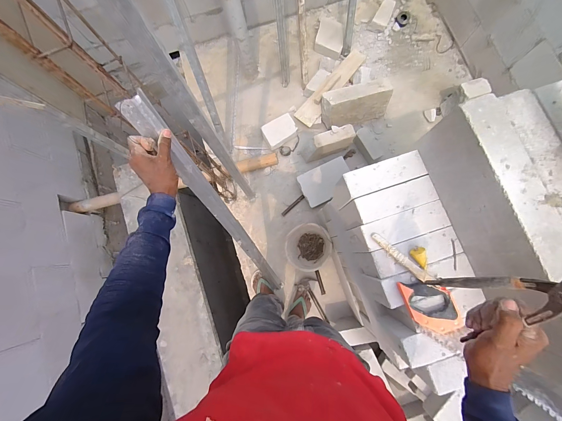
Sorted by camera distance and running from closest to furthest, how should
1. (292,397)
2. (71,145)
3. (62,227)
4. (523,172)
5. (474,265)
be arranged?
(292,397) → (523,172) → (474,265) → (62,227) → (71,145)

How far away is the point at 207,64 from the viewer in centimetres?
155.9

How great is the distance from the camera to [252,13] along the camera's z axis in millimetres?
1466

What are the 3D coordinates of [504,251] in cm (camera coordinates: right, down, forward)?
(47.9, 8.8, 53.6)

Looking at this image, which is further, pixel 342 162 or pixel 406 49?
pixel 406 49

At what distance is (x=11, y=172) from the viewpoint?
1.077 metres

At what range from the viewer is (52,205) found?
1230mm

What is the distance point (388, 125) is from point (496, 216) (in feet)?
3.727

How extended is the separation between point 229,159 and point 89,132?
0.701 m

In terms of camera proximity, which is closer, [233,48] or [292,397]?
[292,397]

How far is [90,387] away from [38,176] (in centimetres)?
139.3

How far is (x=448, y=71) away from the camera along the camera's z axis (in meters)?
1.474

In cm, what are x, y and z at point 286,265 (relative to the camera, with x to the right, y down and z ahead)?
(3.0, 30.9, 139.1)

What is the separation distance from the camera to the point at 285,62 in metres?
1.431

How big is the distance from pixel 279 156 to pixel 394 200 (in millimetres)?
901

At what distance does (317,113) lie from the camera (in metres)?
1.435

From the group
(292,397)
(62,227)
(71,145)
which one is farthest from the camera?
(71,145)

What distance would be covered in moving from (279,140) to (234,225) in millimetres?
743

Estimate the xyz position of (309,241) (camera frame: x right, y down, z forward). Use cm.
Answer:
(15.9, 16.9, 137.3)

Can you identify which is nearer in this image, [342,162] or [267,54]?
[342,162]

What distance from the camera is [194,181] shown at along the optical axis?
62.6 cm

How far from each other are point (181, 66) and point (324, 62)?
3.108 ft

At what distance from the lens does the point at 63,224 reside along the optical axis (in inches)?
50.05
